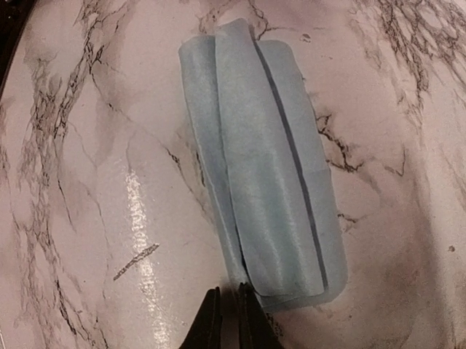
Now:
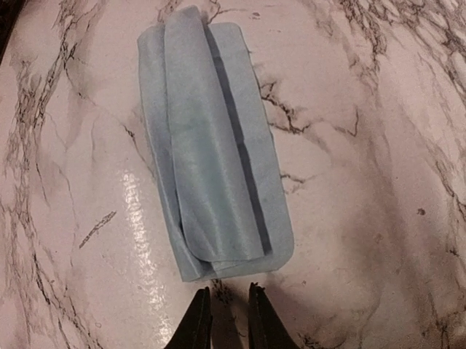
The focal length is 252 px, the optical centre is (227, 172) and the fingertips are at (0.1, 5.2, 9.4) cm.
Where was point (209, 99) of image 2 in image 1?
[271, 129]
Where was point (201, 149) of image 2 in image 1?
[263, 183]
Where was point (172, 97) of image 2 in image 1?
[226, 121]
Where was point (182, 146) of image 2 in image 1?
[240, 178]
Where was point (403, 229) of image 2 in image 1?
[436, 265]
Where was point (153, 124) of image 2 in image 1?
[207, 151]
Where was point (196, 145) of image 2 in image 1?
[257, 178]
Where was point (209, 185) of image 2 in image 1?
[271, 221]
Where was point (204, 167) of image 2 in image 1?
[266, 202]
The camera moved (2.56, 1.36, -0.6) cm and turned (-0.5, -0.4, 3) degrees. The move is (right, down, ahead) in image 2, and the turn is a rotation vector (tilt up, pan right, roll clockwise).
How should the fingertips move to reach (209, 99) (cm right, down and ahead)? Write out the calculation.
Match in image 1: (271, 129)
Lens distortion: small
Without the rotation = (271, 129) rotated by (0.5, 0.4, -3) degrees = (271, 124)
Disparity in x = 271 - 209 = 62 px
Pixels from centre = 271 - 227 = 44 px
Depth = (focal length * move right - pixels from centre * move ahead) / disparity = (252 * 2.56 - 44 * (-0.6)) / 62 = (645.12 - (-26.4)) / 62 = 671.52 / 62 = 10.8 cm
Right of the camera ~ -0.8 cm
Down from the camera ~ -3.3 cm
Offset = (right, down, depth) - fingertips = (-0.8, -3.3, 10.8) - (0.1, 5.2, 9.4) = (-0.9, -8.5, 1.4) cm
Between the fingers? no
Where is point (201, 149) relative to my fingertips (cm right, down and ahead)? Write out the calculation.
Match in image 1: (263, 183)
Lens distortion: small
Without the rotation = (263, 183) rotated by (0.5, 0.4, -3) degrees = (265, 179)
Disparity in x = 265 - 201 = 64 px
Pixels from centre = 265 - 227 = 38 px
Depth = (focal length * move right - pixels from centre * move ahead) / disparity = (252 * 2.56 - 38 * (-0.6)) / 64 = (645.12 - (-22.8)) / 64 = 667.92 / 64 = 10.4 cm
Right of the camera = (x - centre x) * depth / focal length = (201 - 227) * 10.4 / 252 = -1.1 cm
Down from the camera = (y - centre y) * depth / focal length = (149 - 172) * 10.4 / 252 = -0.9 cm
Offset = (right, down, depth) - fingertips = (-1.1, -0.9, 10.4) - (0.1, 5.2, 9.4) = (-1.2, -6.1, 1.0) cm
Between the fingers? no
